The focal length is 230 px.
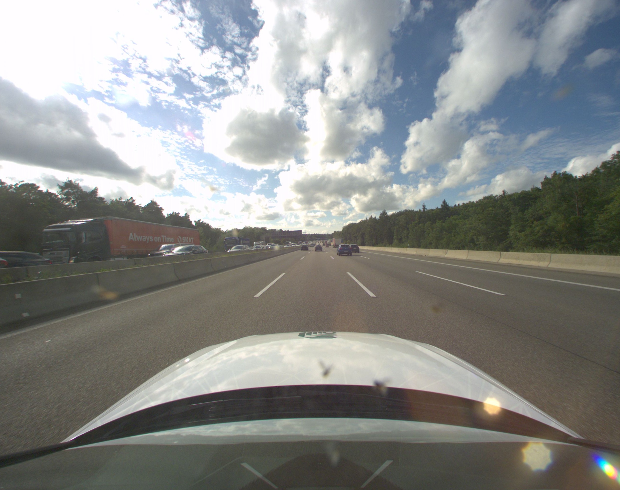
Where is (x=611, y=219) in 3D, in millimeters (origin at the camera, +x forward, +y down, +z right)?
(34376, -3610, 43976)

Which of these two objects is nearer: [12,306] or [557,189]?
[12,306]

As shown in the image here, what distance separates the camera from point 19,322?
4.77 m

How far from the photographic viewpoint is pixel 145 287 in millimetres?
8243

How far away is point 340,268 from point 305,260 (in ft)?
30.1

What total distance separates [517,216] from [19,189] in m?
103

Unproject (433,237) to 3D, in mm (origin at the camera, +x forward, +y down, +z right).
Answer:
(76905, -2083, 39454)

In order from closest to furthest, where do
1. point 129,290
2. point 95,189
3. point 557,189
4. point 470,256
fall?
point 129,290
point 470,256
point 557,189
point 95,189

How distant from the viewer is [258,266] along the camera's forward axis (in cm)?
1710

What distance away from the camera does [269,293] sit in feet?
24.0

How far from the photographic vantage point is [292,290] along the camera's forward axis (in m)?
7.73

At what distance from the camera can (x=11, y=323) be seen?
15.2 ft

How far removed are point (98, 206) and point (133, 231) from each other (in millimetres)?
51587

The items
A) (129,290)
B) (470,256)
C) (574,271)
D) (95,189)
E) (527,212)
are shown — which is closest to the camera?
(129,290)

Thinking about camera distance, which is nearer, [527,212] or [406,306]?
[406,306]

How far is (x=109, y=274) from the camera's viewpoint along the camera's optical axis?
7.14 metres

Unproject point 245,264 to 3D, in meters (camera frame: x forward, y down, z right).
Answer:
(18.93, 1.68, -5.60)

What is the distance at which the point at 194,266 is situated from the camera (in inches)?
471

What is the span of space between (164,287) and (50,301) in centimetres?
332

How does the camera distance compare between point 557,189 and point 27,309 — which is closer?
point 27,309

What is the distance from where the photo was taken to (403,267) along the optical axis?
47.0ft

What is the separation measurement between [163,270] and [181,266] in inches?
47.8

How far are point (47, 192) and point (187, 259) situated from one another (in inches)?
2557
